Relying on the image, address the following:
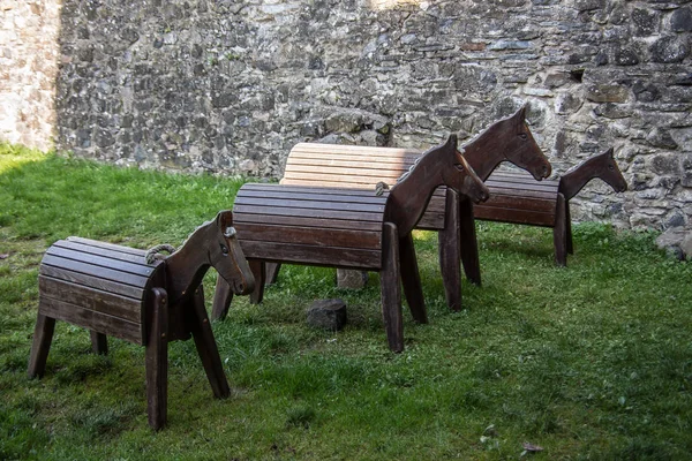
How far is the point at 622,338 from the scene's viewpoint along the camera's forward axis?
5234mm

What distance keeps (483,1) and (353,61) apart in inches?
70.5

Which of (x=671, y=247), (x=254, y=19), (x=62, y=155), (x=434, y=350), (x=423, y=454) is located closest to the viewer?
(x=423, y=454)

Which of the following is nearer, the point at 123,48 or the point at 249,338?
the point at 249,338

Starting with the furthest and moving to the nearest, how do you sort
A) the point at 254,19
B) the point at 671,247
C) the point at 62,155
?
the point at 62,155, the point at 254,19, the point at 671,247

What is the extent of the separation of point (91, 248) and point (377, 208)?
1782mm

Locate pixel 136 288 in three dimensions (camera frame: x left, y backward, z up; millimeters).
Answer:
(1088, -4055, -303)

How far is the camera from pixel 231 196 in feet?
31.0

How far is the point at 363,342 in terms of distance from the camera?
17.5 feet

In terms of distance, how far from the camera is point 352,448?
3.91 meters

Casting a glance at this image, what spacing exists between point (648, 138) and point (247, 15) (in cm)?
521

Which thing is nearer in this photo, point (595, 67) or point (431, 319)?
point (431, 319)

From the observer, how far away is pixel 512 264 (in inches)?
281

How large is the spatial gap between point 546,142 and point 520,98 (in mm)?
542

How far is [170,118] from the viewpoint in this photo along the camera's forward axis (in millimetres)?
10773

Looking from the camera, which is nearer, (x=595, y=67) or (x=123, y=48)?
(x=595, y=67)

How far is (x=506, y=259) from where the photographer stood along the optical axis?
7.29m

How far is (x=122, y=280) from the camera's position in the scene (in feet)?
13.5

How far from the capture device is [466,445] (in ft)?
12.8

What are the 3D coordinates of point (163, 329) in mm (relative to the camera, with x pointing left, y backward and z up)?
(959, -4090, -517)

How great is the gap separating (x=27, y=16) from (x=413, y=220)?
8912 mm

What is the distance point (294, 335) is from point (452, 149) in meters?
1.69

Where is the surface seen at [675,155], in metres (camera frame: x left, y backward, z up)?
(-3.18, -7.53, 0.73)
